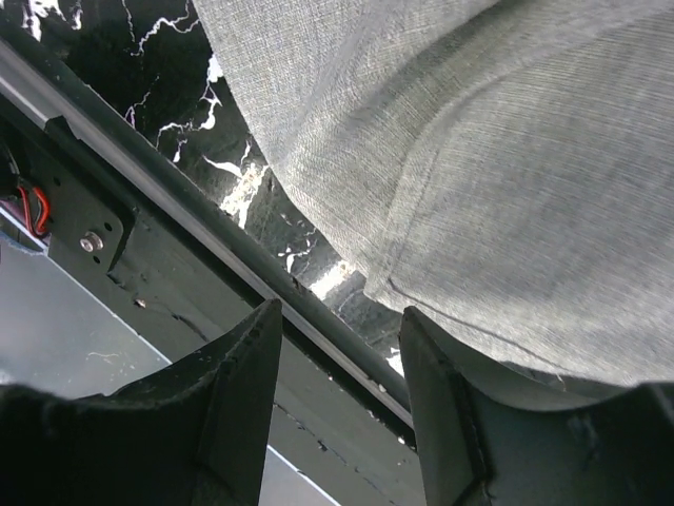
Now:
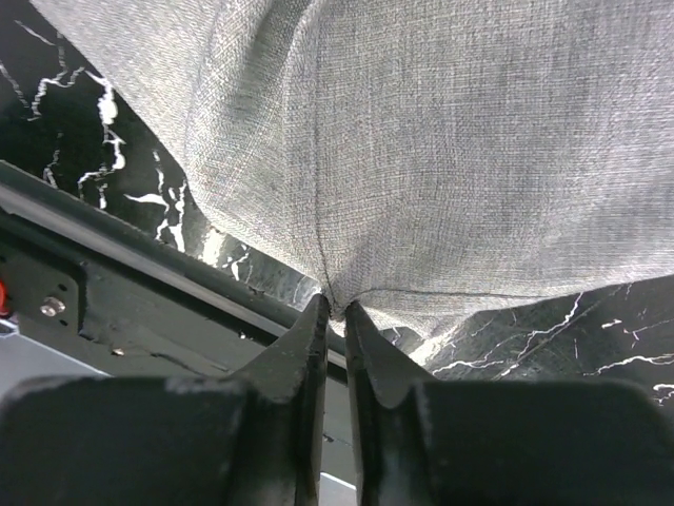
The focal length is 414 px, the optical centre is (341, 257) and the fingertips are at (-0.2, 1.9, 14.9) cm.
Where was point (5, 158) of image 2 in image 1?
[92, 84]
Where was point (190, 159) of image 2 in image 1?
[295, 148]
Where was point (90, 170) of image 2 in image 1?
[176, 121]
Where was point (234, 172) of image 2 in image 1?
[328, 165]
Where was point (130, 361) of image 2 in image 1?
[149, 315]
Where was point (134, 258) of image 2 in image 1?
[187, 219]
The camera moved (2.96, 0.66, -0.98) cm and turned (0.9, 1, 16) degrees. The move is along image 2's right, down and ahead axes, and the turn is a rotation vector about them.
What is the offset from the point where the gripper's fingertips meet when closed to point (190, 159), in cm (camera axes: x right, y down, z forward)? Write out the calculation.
Same point in image 1: (295, 148)
Lens distortion: small
Without the rotation = (295, 148) rotated by (-0.9, -1, -16) degrees = (261, 172)
Disparity in x = 261 - 190 = 71 px
Pixels from centre = 261 - 341 = -80 px
Depth = (focal length * move right - pixels from centre * move ahead) / disparity = (414 * 2.96 - (-80) * (-0.98)) / 71 = (1225.44 - 78.4) / 71 = 1147.04 / 71 = 16.2 cm
Right of the camera = (x - centre x) * depth / focal length = (190 - 341) * 16.2 / 414 = -5.9 cm
Down from the camera = (y - centre y) * depth / focal length = (159 - 257) * 16.2 / 414 = -3.8 cm
From the fingertips = (right, down, depth) - fingertips = (-5.9, -3.8, 16.2) - (-0.2, 1.9, 14.9) = (-5.7, -5.7, 1.3) cm
If I closed now, would that point be between the fingertips? no
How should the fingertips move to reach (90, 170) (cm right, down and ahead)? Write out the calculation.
Same point in image 1: (176, 121)
Lens distortion: small
Without the rotation = (176, 121) rotated by (-0.9, -1, -16) degrees = (138, 179)
Disparity in x = 138 - 90 = 48 px
Pixels from centre = 138 - 341 = -203 px
Depth = (focal length * move right - pixels from centre * move ahead) / disparity = (414 * 2.96 - (-203) * (-0.98)) / 48 = (1225.44 - 198.94) / 48 = 1026.5 / 48 = 21.4 cm
Right of the camera: about -13.1 cm
Down from the camera: about -4.6 cm
From the fingertips = (right, down, depth) - fingertips = (-13.1, -4.6, 21.4) - (-0.2, 1.9, 14.9) = (-12.9, -6.5, 6.5) cm
If I closed now, would that point be between the fingertips? no
